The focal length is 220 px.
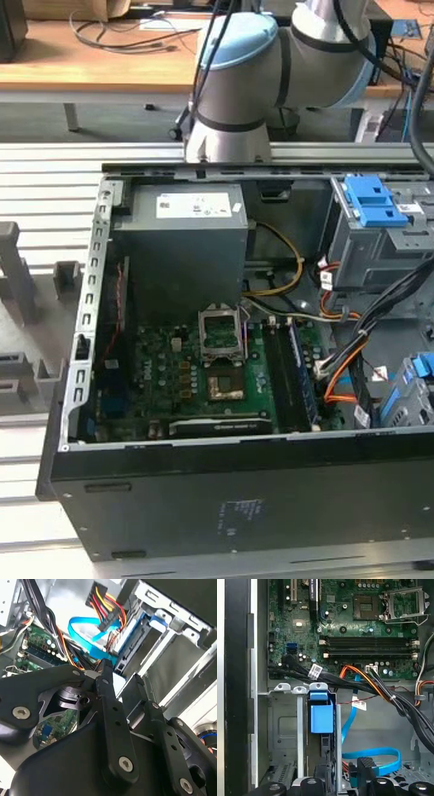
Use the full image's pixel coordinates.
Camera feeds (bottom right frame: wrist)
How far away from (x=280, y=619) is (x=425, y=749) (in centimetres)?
29.5

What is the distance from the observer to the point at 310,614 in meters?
0.300

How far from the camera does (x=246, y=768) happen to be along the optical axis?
0.190m

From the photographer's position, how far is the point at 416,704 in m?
0.337

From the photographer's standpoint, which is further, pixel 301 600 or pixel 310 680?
pixel 301 600

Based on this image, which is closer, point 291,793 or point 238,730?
point 291,793

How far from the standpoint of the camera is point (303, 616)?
349 mm

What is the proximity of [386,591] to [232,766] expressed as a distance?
33.5 centimetres

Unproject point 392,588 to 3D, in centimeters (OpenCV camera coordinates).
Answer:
(11.2, -16.4, 35.6)

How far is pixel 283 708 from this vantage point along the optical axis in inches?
14.16

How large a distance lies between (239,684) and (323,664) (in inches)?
6.97

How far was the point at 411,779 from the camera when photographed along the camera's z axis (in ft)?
1.041

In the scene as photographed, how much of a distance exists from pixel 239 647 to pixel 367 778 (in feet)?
0.479

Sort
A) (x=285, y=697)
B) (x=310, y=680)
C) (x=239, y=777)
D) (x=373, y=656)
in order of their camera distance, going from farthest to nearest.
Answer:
(x=285, y=697) → (x=373, y=656) → (x=310, y=680) → (x=239, y=777)

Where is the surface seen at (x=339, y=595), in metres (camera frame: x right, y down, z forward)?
(0.023, -0.150, 0.353)

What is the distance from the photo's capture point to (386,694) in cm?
29.8

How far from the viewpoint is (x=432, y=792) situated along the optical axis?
0.341 ft
